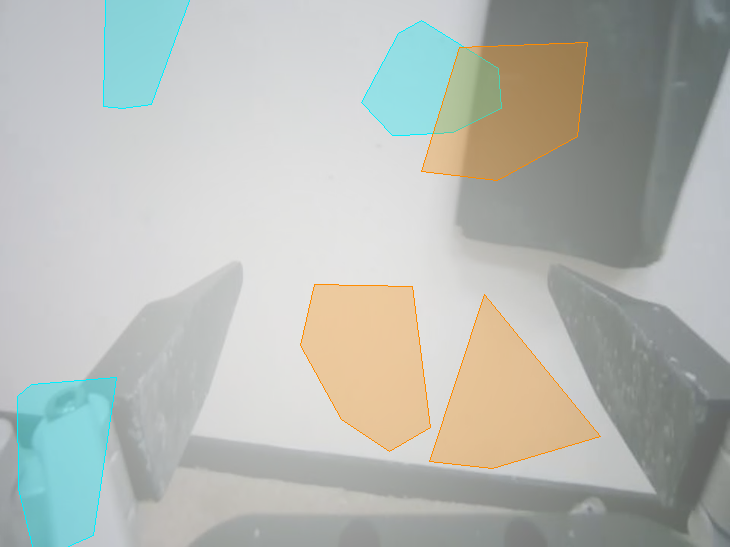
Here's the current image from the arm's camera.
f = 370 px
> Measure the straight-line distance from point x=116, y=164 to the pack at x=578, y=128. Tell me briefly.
About 58.9 cm apart.
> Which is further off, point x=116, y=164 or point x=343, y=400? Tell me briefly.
Probably point x=343, y=400.
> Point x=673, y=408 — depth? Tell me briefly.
Close to 7.5 cm.
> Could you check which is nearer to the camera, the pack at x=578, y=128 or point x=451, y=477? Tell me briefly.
It's the pack at x=578, y=128.
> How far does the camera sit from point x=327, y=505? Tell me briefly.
Point x=327, y=505 sits about 65.2 cm away.
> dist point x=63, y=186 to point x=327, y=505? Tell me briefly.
Roughly 54.9 cm.
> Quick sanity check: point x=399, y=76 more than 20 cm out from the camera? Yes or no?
Yes.
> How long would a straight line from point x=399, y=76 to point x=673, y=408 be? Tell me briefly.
~42.8 cm
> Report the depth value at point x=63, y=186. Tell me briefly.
The depth is 50.7 cm.
